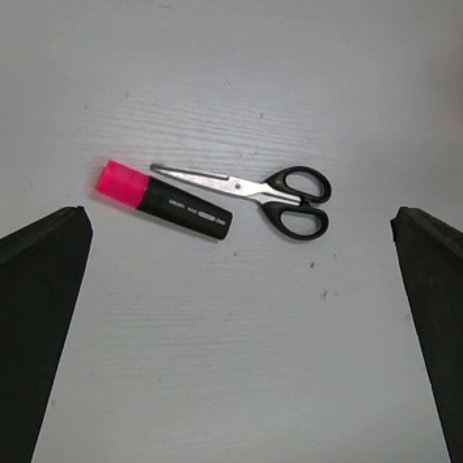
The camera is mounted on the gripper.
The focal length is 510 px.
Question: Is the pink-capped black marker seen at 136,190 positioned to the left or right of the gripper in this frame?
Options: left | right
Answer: left

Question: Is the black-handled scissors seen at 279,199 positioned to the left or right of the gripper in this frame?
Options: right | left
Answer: right

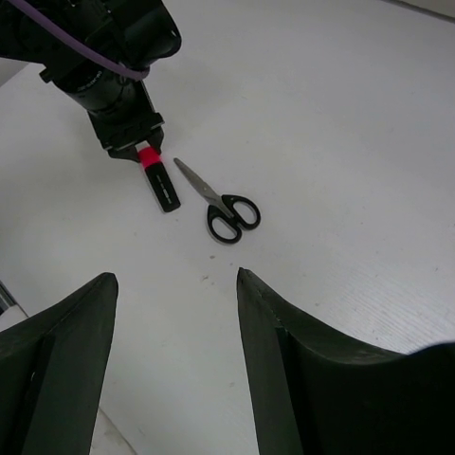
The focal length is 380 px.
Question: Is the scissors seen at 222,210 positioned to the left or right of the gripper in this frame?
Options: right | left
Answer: right

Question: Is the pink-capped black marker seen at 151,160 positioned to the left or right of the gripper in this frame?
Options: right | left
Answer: left

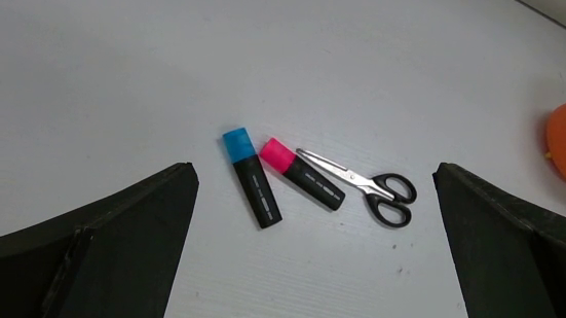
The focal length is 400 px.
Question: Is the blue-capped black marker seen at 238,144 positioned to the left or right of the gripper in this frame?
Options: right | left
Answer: left

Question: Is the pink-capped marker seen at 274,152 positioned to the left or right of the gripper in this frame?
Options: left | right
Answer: left

